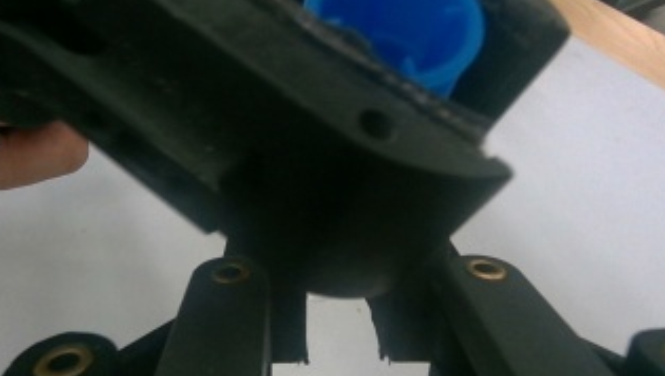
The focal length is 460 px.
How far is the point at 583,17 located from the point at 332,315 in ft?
1.270

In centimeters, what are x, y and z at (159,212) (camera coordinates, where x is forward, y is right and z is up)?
(26.1, -10.1, -1.4)

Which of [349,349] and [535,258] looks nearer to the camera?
[349,349]

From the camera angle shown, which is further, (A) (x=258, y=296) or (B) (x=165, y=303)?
(B) (x=165, y=303)

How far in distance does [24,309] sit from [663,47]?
51.6 centimetres

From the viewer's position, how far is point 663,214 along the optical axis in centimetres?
27.8

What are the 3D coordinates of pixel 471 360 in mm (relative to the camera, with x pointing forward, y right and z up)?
(76, 23, -28)

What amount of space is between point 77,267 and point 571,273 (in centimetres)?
26.4

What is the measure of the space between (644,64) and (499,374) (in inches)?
16.83

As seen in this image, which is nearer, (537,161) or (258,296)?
(258,296)

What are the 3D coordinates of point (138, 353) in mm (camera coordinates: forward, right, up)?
(78, -34, -29)

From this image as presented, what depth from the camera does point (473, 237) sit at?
261 mm

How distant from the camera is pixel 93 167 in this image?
0.917 feet

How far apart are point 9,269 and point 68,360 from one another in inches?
8.16

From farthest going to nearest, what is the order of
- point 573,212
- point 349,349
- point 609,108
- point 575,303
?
1. point 609,108
2. point 573,212
3. point 575,303
4. point 349,349

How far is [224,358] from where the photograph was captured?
0.067 m

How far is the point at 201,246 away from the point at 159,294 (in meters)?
0.035

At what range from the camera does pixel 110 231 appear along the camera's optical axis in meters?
0.250

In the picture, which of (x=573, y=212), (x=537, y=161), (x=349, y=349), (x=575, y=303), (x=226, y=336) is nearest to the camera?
(x=226, y=336)

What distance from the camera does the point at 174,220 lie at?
0.845ft

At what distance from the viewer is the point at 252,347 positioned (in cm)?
7.0

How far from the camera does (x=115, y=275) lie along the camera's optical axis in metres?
0.233

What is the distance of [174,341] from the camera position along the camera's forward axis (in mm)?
71
